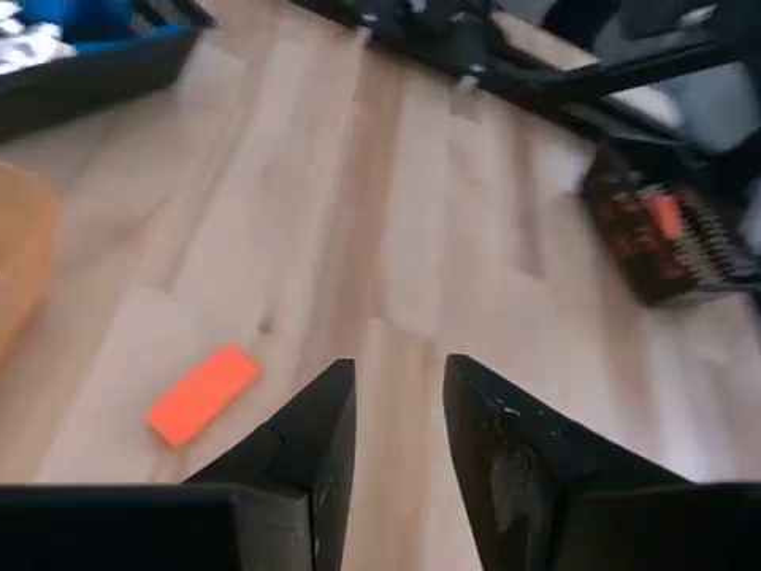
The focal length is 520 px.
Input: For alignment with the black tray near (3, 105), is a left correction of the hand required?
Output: yes
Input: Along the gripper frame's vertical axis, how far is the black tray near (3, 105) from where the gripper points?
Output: 5.6 cm up
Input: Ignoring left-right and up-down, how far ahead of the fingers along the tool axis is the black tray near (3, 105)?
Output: 18.3 cm
